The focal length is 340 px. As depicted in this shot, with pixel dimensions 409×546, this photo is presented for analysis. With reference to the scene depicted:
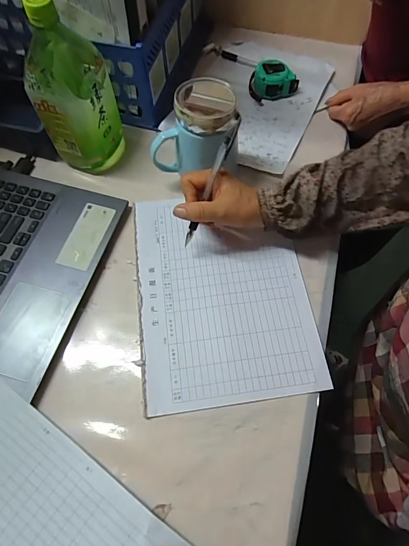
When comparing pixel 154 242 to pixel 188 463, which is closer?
pixel 188 463

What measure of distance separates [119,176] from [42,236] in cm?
14.5

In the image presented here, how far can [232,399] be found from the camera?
0.37 m

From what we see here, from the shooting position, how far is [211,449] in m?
0.35

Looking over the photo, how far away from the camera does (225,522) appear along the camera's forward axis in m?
0.32

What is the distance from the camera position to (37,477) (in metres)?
0.34

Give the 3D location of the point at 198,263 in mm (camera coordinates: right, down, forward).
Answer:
(-7, -12, 446)

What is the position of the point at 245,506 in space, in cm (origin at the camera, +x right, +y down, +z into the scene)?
(4.1, 22.9, 32.8)

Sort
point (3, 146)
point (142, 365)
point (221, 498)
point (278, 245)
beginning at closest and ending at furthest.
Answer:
point (221, 498), point (142, 365), point (278, 245), point (3, 146)

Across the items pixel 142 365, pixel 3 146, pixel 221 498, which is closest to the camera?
pixel 221 498

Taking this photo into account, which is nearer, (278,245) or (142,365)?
(142,365)

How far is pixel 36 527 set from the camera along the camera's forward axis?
0.32 meters

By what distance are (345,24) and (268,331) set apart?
2.041 ft

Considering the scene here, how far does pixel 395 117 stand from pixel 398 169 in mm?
229

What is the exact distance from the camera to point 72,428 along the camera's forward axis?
355 millimetres

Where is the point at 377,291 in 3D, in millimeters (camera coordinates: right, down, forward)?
(556, 58, 1068)

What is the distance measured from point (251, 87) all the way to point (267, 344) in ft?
1.48

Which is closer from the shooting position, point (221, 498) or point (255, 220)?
point (221, 498)

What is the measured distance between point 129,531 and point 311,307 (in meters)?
0.30

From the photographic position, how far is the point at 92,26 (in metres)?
0.44

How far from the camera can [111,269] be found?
1.464 ft

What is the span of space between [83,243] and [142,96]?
0.807ft

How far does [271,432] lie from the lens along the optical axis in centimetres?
35.8
